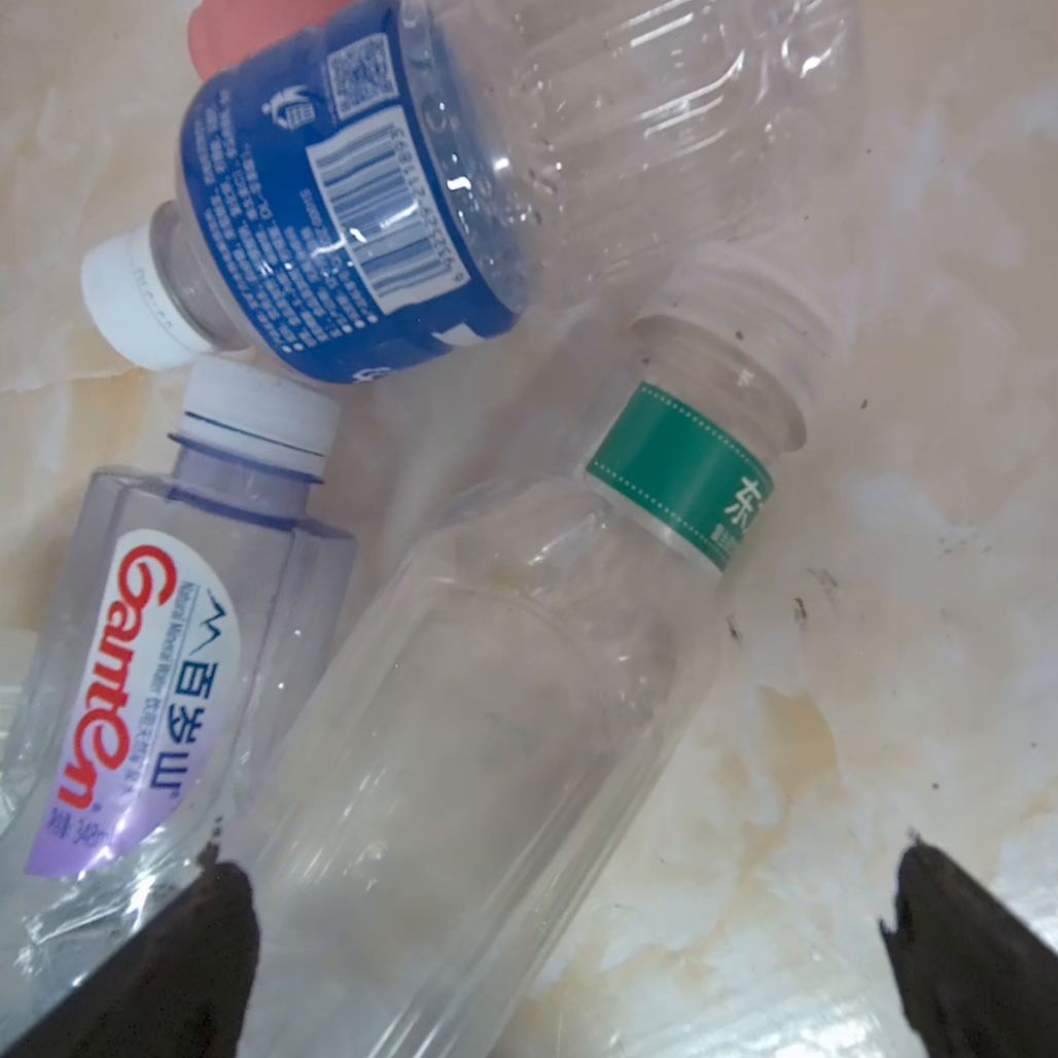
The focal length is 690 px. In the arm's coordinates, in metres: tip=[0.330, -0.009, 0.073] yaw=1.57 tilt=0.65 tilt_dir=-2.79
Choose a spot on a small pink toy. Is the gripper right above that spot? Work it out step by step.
Small pink toy: pixel (265, 11)
Going straight down, the gripper lands at: (656, 777)
Offset right in the picture ≈ -0.089 m
Offset up in the picture ≈ 0.171 m
Picture right, in the arm's axes = (cos(yaw), sin(yaw)) = (cos(1.57), sin(1.57)) = (0.001, 1.000)
Picture up, in the arm's axes = (-sin(yaw), cos(yaw)) = (-1.000, 0.001)
Move = offset right * picture right + offset up * picture up = -0.089 * (0.001, 1.000) + 0.171 * (-1.000, 0.001) = (-0.171, -0.089) m
Target = tip + move = (0.330, -0.009) + (-0.171, -0.089) = (0.159, -0.098) m
Length of the move = sqrt((-0.171)^2 + (-0.089)^2) = 0.193 m
Lined up (within 0.02 m)? 0.193 >= 0.02, so no
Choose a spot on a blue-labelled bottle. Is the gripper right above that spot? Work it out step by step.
Blue-labelled bottle: pixel (350, 198)
Going straight down, the gripper lands at: (656, 777)
Offset right in the picture ≈ -0.046 m
Offset up in the picture ≈ 0.106 m
Picture right, in the arm's axes = (cos(yaw), sin(yaw)) = (cos(1.57), sin(1.57)) = (0.001, 1.000)
Picture up, in the arm's axes = (-sin(yaw), cos(yaw)) = (-1.000, 0.001)
Move = offset right * picture right + offset up * picture up = -0.046 * (0.001, 1.000) + 0.106 * (-1.000, 0.001) = (-0.106, -0.046) m
Target = tip + move = (0.330, -0.009) + (-0.106, -0.046) = (0.224, -0.055) m
Length of the move = sqrt((-0.106)^2 + (-0.046)^2) = 0.116 m
Lined up (within 0.02 m)? 0.116 >= 0.02, so no
